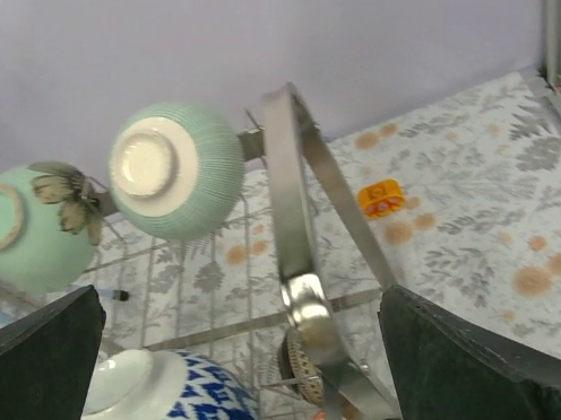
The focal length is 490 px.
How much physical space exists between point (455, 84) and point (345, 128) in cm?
18.7

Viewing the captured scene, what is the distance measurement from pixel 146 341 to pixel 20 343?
0.73 metres

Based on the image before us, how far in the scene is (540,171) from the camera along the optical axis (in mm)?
686

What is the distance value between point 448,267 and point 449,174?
15.6 cm

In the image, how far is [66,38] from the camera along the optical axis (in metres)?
0.69

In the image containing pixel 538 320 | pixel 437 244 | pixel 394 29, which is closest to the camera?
pixel 538 320

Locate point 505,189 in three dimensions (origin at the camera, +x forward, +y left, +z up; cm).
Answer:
(69.0, -30.3, 2.7)

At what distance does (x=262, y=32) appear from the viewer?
721mm

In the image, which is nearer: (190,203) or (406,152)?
(190,203)

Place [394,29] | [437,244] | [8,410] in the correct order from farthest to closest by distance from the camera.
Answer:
1. [394,29]
2. [437,244]
3. [8,410]

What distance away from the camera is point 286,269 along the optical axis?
9.16 inches

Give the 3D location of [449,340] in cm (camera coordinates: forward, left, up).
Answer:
(10.1, -3.4, -2.7)

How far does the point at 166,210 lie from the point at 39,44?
19.90 inches

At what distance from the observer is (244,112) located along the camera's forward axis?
826mm

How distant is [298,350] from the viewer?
514mm

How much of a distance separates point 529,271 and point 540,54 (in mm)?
384

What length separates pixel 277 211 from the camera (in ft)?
0.83

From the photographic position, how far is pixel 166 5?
676mm

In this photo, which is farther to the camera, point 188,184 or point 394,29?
point 394,29

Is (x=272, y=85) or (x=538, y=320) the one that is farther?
(x=272, y=85)

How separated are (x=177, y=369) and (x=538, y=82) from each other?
0.75 metres

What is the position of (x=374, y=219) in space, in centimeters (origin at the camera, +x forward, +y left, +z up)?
(74.6, -13.9, -1.5)

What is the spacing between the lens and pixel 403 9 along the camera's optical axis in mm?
721
